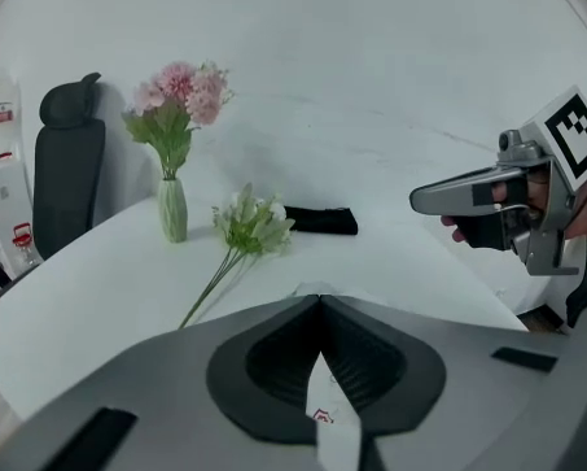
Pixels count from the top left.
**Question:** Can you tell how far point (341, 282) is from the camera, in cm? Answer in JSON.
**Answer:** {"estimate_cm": 34.4}

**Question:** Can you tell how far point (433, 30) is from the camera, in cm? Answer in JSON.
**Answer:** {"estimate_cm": 26.9}

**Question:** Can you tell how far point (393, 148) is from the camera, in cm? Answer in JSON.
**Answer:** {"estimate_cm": 46.2}

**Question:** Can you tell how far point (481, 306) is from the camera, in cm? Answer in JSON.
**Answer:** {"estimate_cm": 27.4}

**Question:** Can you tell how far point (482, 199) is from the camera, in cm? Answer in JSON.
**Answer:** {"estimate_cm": 11.0}

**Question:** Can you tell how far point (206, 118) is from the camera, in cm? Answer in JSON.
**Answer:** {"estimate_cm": 21.4}

